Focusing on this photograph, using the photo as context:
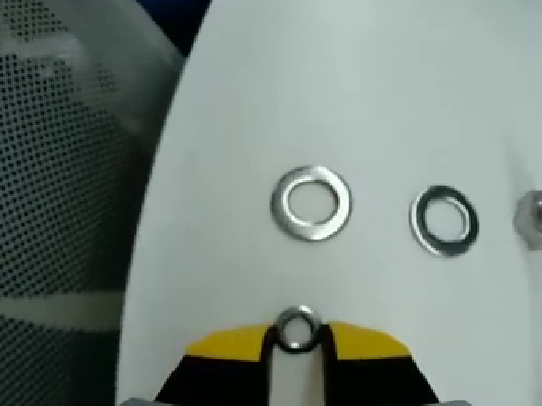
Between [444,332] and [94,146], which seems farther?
[94,146]

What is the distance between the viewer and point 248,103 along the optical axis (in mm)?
180

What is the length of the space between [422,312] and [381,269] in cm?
2.6

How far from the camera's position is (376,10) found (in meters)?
0.217

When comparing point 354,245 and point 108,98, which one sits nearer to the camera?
point 354,245

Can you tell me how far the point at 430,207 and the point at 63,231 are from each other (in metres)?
0.184

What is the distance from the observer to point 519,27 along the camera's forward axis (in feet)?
0.688

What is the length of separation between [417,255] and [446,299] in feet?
0.079

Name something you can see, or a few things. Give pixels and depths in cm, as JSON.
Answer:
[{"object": "small washer", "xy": [294, 327], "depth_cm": 12.7}, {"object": "large washer", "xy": [312, 203], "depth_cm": 15.1}, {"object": "tabletop", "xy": [400, 30], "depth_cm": 20.4}]

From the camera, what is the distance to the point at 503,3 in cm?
22.8

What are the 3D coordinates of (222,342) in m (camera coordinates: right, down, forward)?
(-0.015, 0.042, 0.093)

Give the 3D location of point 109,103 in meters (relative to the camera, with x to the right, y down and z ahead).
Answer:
(-0.098, -0.059, 0.180)

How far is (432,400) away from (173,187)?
0.140m

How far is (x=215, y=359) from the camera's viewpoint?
0.084 m

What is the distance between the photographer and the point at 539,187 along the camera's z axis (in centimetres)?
14.3

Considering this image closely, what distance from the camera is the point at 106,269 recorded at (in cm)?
17.9

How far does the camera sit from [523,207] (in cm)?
13.5

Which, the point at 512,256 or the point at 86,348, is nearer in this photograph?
the point at 512,256
